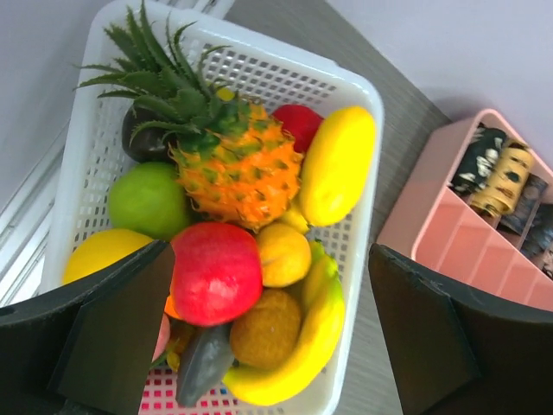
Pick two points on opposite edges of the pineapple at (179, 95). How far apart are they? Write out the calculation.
Physical size ≈ 18.6 cm
Edges: (112, 25), (286, 208)
Apparent size = √((286 - 112)² + (208 - 25)²) = 253 px
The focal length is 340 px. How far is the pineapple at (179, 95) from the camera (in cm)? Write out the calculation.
Distance = focal length × physical size / apparent size = 340 × 18.6 / 253 = 25.0 cm
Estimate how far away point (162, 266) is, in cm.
13.5
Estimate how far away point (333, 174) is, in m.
0.293
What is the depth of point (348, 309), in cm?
32.7
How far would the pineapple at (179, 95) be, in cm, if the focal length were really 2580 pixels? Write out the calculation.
Distance = focal length × physical size / apparent size = 2580 × 18.6 / 253 = 189.7 cm
